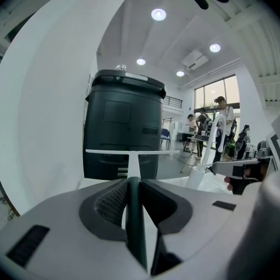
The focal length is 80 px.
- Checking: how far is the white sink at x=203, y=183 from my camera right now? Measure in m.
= 0.343
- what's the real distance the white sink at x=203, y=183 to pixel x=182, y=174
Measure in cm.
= 118.4
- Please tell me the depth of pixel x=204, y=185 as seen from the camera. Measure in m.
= 0.332
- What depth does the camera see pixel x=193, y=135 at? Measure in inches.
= 107.7
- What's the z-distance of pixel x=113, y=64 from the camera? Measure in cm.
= 381.1
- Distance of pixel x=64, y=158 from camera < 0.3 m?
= yes
